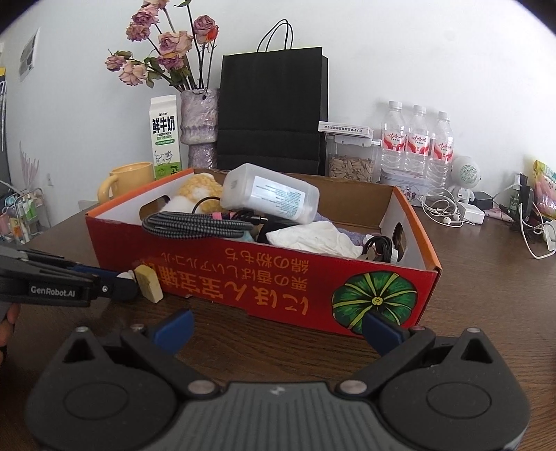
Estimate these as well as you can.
From where this photo was taken, how far away is the spot at pixel [131, 105]? I need it in cm. Roughly is fine. Format: JSON
Answer: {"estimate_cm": 72}
How far is the spot at pixel [488, 302] from me, looking through this camera? I need it in cm. Roughly is fine. Format: JSON
Answer: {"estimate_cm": 22}
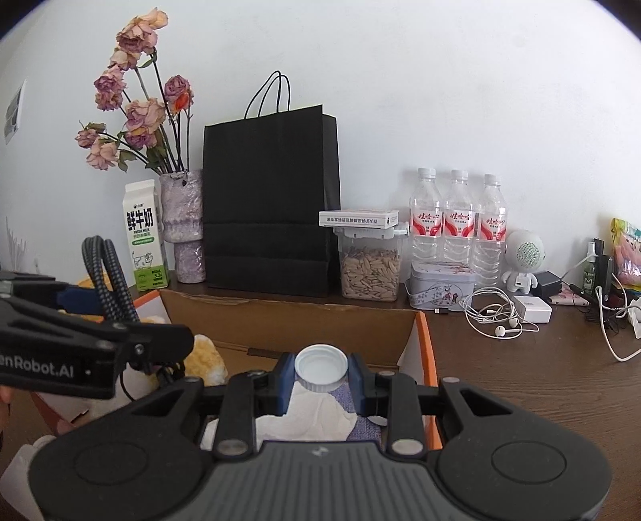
From where this photo was taken, how far away is the spot at pixel [468, 394]? I need it in cm. Roughly is fine. Format: JSON
Answer: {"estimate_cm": 8}
How far is the spot at pixel [308, 402] from me, looking through this camera? I need it in cm. Roughly is fine. Format: JSON
Answer: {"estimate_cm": 22}
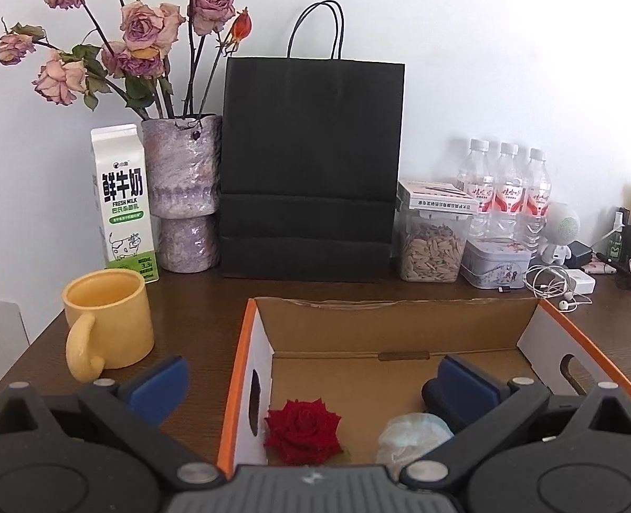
From where this photo was taken, how far away is the spot at pixel [607, 40]? I need it in cm. Roughly is fine. Format: JSON
Answer: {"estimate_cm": 55}
How far is the spot at pixel [111, 435] from me, looking through this camera? I need it in cm. Roughly is fine. Format: JSON
Answer: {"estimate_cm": 7}
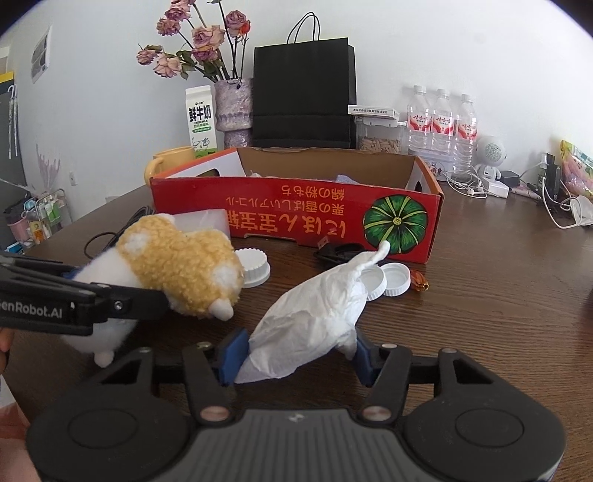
From where this photo was taken, how far away is the spot at pixel [116, 452]? I need it in cm. Roughly is fine. Format: JSON
Answer: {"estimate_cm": 4}
How far is the spot at pixel [149, 383] from me, looking through this camera? I need it in cm. Roughly is fine. Format: JSON
Answer: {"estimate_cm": 7}
